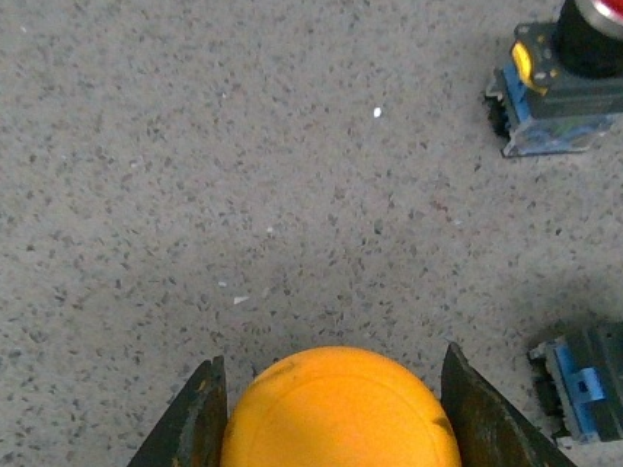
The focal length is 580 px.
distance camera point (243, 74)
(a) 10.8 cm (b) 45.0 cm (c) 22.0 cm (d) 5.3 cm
c

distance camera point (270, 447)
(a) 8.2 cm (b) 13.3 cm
a

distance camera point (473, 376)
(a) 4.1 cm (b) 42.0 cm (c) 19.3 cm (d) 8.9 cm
d

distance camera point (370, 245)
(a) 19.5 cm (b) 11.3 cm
a

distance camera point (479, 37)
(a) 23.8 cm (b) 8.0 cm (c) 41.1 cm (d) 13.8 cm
a

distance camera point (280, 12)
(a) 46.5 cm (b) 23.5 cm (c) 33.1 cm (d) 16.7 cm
b

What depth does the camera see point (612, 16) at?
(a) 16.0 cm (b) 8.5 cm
a

